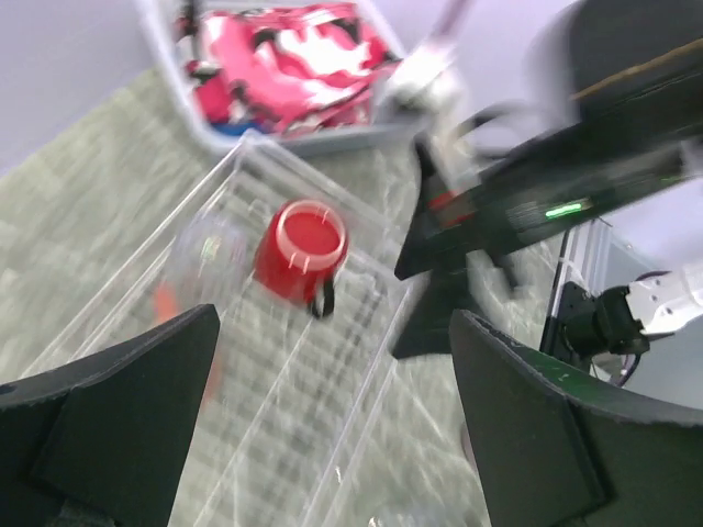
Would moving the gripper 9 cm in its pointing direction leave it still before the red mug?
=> Yep.
